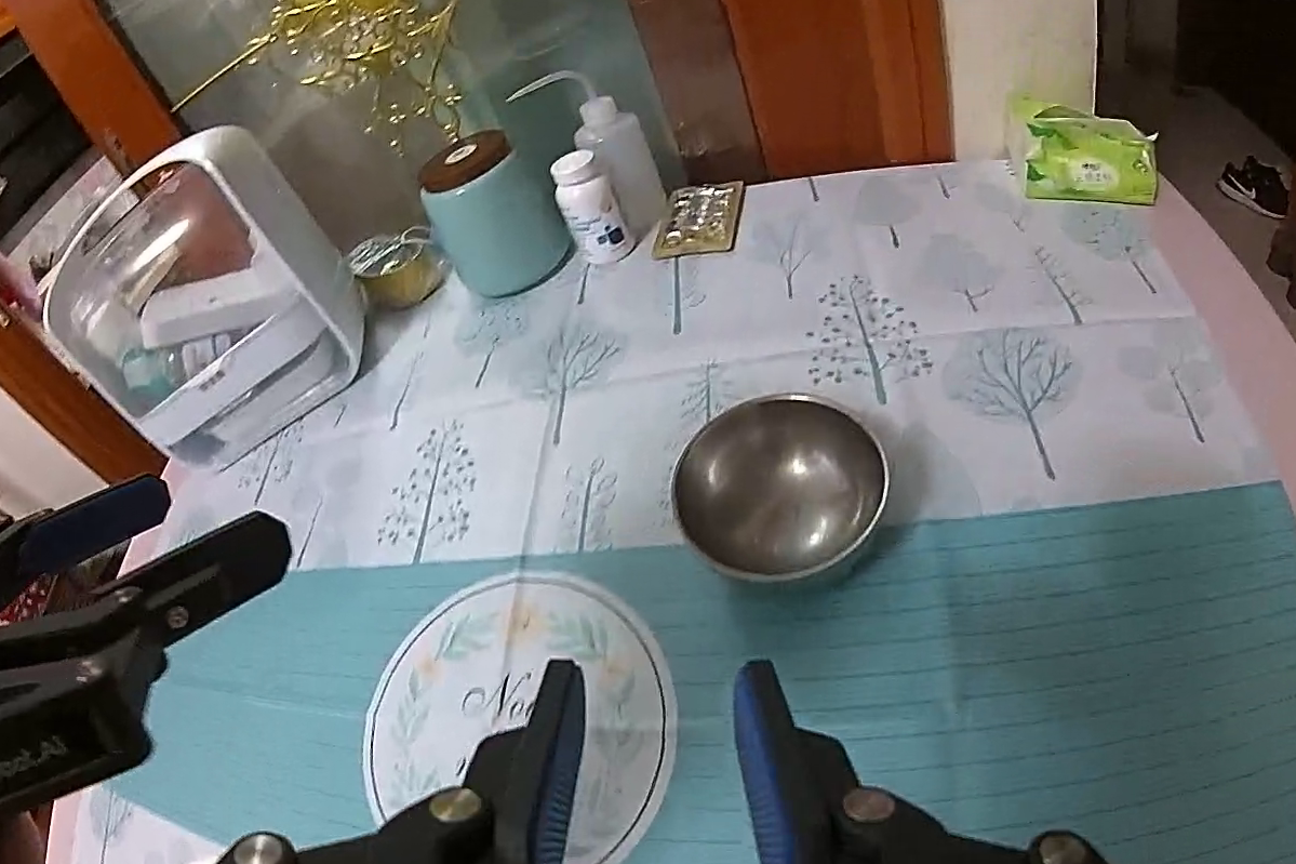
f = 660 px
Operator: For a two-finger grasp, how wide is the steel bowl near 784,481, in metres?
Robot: Approximately 0.109 m.
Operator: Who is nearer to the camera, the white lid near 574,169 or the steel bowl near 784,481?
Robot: The steel bowl, it seems.
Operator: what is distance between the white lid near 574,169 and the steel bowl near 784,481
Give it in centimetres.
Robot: About 32.9 cm apart.
